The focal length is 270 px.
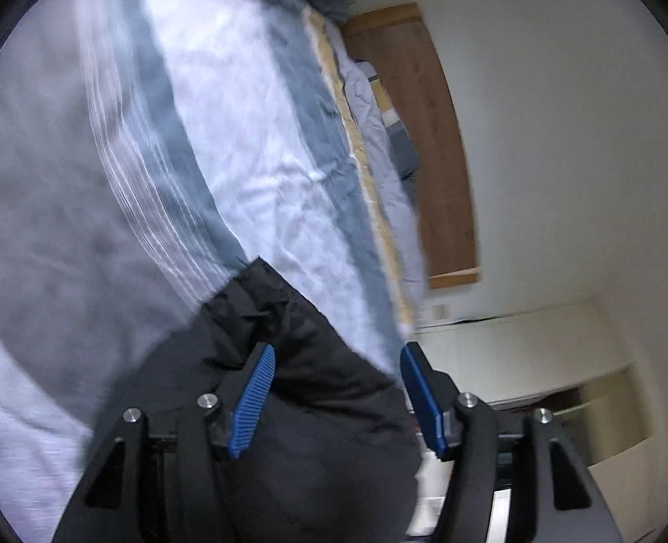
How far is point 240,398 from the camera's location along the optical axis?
75 millimetres

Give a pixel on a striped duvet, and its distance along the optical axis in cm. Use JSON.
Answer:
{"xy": [234, 163], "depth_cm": 30.9}

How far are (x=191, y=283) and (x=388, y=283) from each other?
3.005 ft

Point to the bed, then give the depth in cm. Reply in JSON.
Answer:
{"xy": [120, 176], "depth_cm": 16.1}

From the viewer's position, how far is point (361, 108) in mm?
980

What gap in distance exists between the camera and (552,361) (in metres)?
1.44

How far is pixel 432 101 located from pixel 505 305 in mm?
1624

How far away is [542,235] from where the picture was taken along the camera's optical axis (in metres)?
1.46

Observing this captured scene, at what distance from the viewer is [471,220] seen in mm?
1517

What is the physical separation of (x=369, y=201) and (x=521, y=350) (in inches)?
66.05

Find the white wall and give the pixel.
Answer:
[562,132]

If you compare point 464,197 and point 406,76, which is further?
point 464,197

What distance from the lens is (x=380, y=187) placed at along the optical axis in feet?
3.81

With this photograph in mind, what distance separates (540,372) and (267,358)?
2.11 meters

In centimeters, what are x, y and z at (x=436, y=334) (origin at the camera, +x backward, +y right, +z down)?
(-212.0, 85.1, 52.4)

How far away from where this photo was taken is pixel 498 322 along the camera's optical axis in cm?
194.0

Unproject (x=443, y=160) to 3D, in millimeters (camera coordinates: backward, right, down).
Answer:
(-1347, 610, -622)

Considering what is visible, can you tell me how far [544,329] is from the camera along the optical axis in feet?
5.47

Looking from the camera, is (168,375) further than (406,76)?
No

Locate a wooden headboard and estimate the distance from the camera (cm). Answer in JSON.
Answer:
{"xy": [435, 145], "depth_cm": 130.8}

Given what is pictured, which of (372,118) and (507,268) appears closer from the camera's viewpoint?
(372,118)
